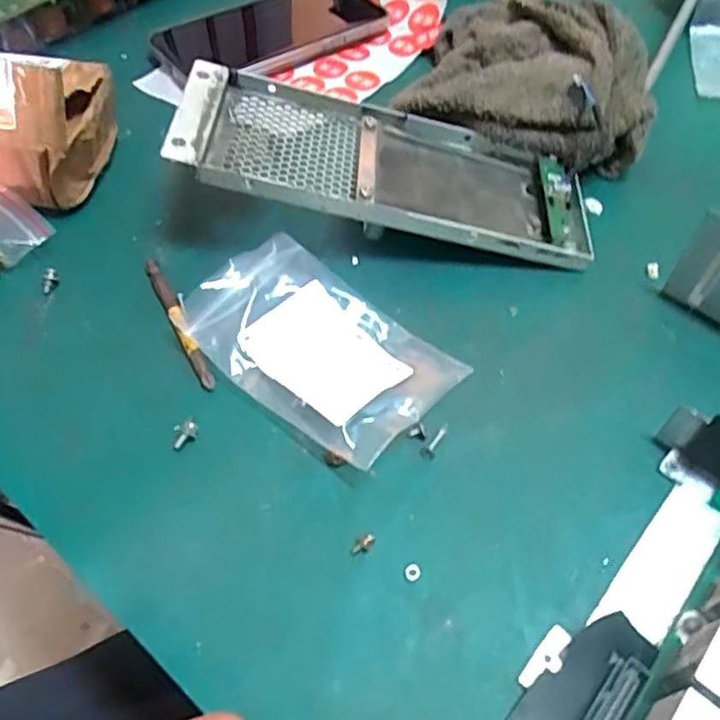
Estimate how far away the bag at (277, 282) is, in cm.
30.1
